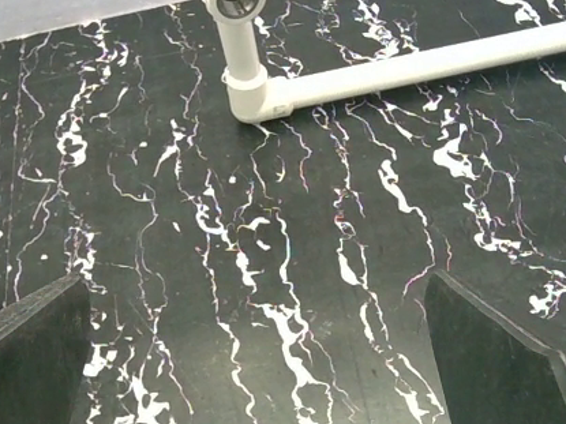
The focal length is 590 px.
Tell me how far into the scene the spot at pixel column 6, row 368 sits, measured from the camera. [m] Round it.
0.10 m
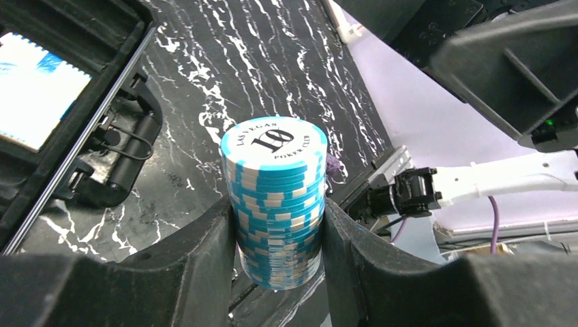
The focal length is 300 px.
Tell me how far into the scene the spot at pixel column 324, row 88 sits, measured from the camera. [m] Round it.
0.65 m
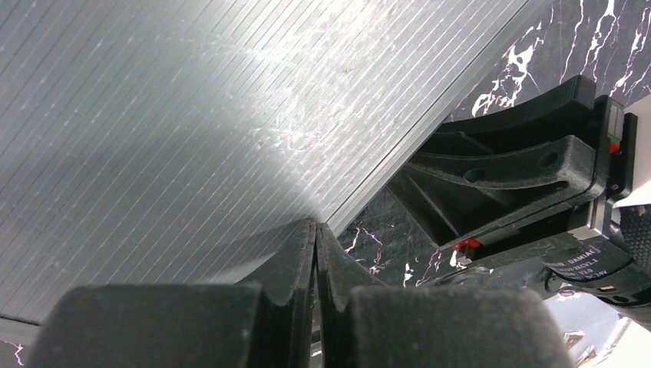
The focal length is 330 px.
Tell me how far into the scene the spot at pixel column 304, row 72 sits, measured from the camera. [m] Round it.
0.12 m
